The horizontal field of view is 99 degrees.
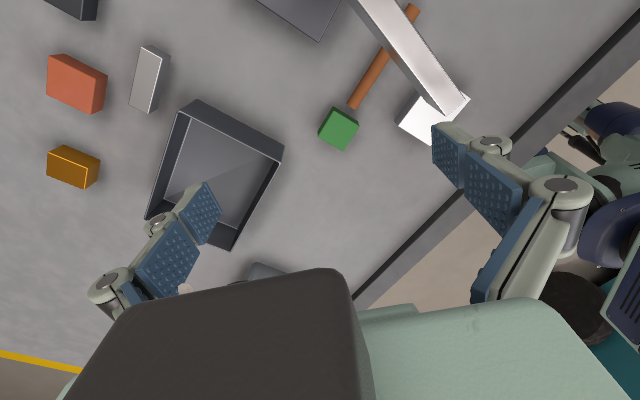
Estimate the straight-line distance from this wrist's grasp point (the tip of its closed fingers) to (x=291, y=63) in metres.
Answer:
0.307

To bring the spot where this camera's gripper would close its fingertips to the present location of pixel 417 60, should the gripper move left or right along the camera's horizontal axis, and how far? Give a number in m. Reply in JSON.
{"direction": "right", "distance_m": 0.091}

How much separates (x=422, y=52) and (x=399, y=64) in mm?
39

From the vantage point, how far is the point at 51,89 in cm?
39.8

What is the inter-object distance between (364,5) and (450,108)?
12.7 centimetres

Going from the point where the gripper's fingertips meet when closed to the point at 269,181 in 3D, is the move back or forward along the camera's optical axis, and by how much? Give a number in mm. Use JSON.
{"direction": "forward", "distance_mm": 270}

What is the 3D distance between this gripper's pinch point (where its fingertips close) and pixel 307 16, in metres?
0.276

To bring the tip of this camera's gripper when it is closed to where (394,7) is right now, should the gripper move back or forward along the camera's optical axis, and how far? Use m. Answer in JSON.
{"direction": "forward", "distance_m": 0.060}

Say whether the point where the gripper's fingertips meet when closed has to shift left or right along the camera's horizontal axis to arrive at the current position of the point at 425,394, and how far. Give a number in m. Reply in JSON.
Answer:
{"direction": "right", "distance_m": 0.016}

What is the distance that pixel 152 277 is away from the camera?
11.7 cm

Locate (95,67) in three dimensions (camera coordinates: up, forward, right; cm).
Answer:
(19.7, 41.1, -33.4)

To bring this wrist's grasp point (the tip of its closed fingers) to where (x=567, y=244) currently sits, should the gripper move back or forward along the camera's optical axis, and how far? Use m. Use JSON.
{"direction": "back", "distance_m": 0.079}

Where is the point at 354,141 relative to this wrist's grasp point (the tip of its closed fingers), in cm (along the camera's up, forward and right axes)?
(8.4, 30.8, 6.1)

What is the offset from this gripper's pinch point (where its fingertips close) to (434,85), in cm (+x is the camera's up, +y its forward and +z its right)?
(9.3, 9.4, 11.2)

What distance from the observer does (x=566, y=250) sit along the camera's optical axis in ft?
0.308

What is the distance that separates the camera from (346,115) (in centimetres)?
44.1

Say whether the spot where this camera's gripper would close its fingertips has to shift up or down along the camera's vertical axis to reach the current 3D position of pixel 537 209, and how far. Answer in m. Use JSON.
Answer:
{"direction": "down", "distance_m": 0.020}

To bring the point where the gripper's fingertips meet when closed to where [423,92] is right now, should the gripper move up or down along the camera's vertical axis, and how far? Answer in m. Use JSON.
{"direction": "up", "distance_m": 0.095}

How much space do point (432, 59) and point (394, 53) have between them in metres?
0.035

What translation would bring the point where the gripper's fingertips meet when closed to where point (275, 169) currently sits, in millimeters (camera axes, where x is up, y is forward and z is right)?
(31, 266, -69)
